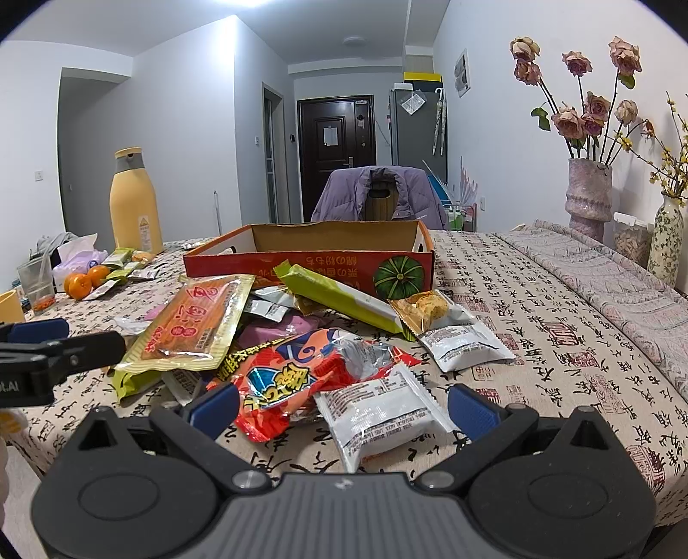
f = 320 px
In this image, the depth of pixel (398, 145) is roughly 113 inches.
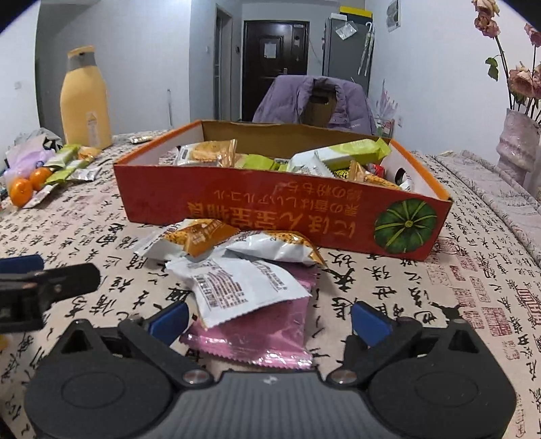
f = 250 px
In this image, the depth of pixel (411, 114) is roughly 54 inches.
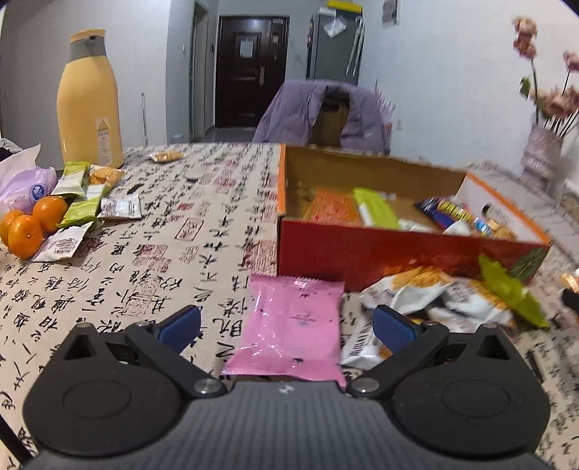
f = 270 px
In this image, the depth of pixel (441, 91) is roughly 47 inches.
